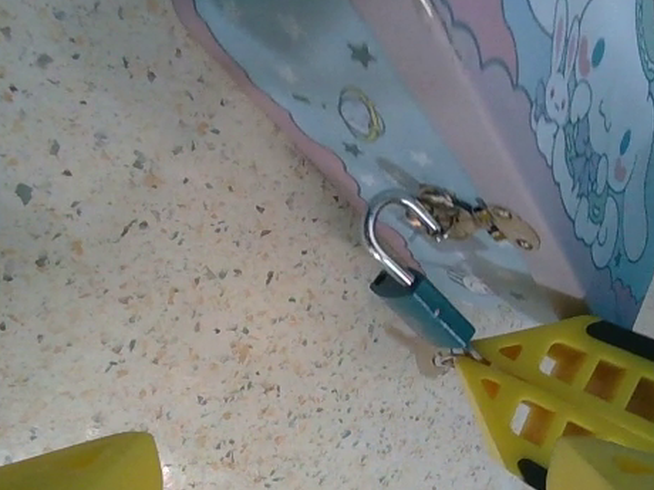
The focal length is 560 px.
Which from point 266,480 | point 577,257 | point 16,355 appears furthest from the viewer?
point 266,480

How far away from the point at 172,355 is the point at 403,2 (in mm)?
109

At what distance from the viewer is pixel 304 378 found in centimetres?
19.1

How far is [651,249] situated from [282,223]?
126mm

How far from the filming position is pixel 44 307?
12.9 centimetres

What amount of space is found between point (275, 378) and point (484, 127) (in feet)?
0.356

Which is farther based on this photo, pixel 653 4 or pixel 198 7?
pixel 653 4

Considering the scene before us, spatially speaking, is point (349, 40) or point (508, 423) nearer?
point (349, 40)

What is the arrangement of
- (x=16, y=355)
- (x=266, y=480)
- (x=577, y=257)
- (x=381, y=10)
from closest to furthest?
(x=381, y=10)
(x=16, y=355)
(x=577, y=257)
(x=266, y=480)

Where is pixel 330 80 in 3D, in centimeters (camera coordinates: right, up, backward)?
(0.1, 3.6, -12.3)

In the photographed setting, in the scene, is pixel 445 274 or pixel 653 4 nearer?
pixel 653 4

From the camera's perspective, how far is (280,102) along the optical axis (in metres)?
0.146

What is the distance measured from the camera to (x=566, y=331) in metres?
0.155

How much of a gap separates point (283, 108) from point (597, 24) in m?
0.081

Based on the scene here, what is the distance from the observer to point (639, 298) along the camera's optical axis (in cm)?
18.5

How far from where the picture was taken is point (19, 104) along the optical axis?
0.119 meters

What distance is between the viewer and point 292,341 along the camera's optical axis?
184 millimetres

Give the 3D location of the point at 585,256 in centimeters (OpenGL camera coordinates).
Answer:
(7.1, -0.3, -15.0)

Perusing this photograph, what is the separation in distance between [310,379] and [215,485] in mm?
45

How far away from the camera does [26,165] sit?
122 mm

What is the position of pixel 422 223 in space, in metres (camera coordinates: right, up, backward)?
(0.028, 0.006, -0.158)

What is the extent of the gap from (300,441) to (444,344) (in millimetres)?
69

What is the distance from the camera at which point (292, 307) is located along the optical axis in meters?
0.181
